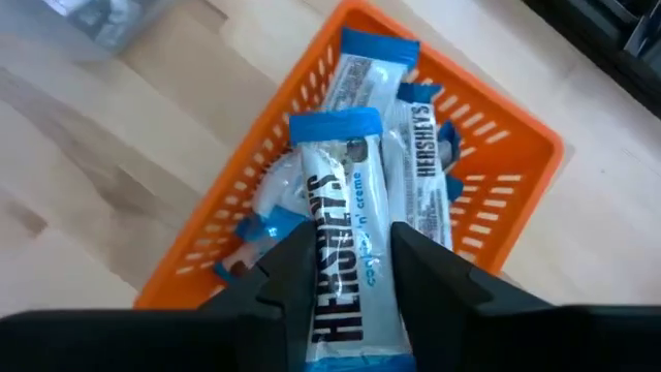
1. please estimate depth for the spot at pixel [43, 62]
7.0 in.
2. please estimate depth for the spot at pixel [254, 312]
2.2 in.
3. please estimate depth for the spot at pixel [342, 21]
5.3 in.
